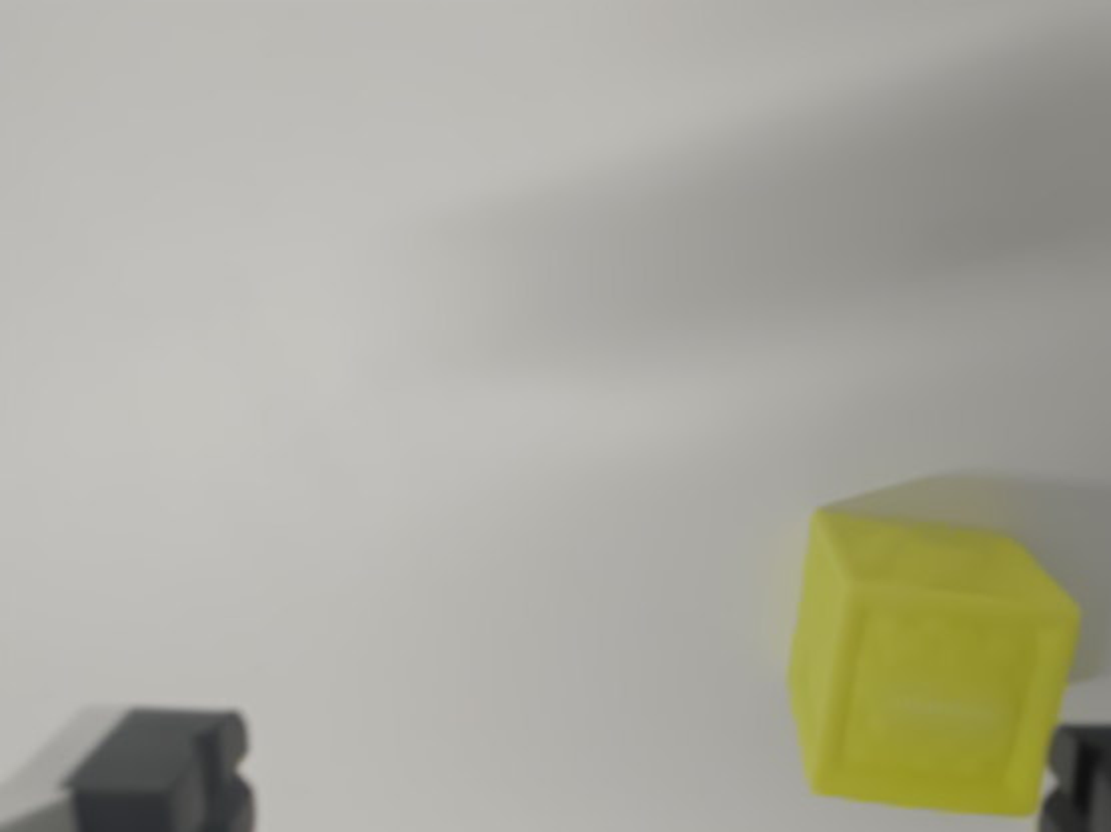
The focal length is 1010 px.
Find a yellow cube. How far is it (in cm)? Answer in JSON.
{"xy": [935, 633], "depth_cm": 23.1}
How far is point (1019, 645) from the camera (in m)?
0.231
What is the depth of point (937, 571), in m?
0.244
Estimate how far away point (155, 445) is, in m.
0.277
